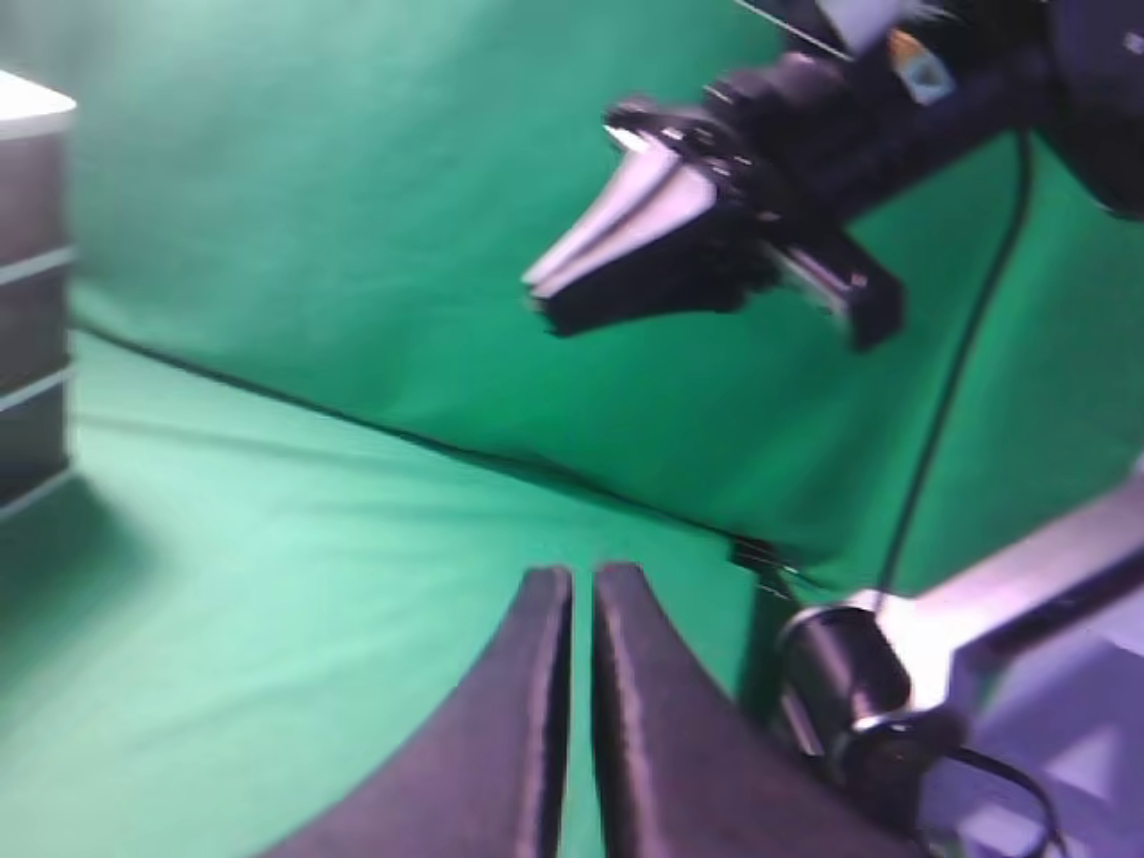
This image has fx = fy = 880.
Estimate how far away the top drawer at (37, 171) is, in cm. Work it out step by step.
Actual span ≈ 10.8 cm
Edges: (37, 86), (37, 254)
Span in the image = 254 - 86 = 168 px
Distance = focal length · actual span / span in the image = 880 · 10.8 / 168 = 56.6 cm
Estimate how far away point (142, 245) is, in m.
0.817
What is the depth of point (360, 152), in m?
0.719
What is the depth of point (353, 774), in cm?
54.1
